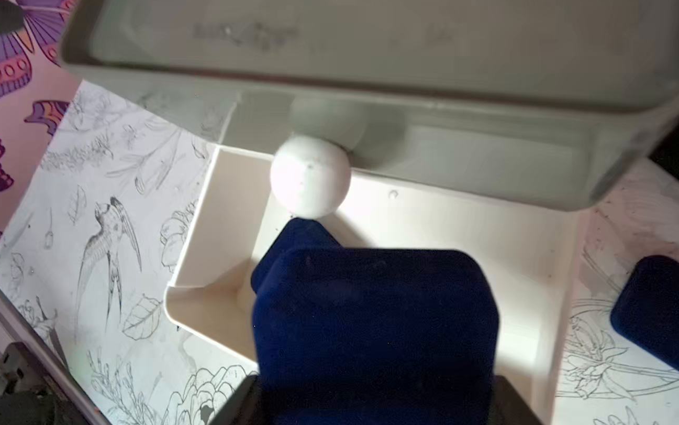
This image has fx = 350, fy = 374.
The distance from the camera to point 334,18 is 98 millimeters.
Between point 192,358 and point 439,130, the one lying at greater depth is point 192,358.
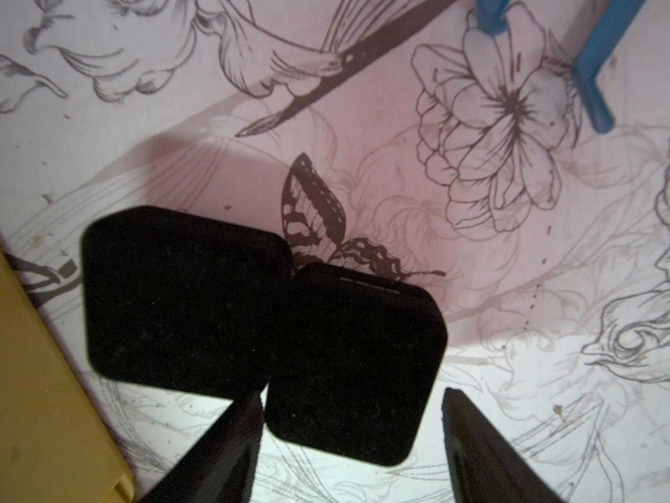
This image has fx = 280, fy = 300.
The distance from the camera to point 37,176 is 112 millimeters.
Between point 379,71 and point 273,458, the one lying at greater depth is point 273,458.
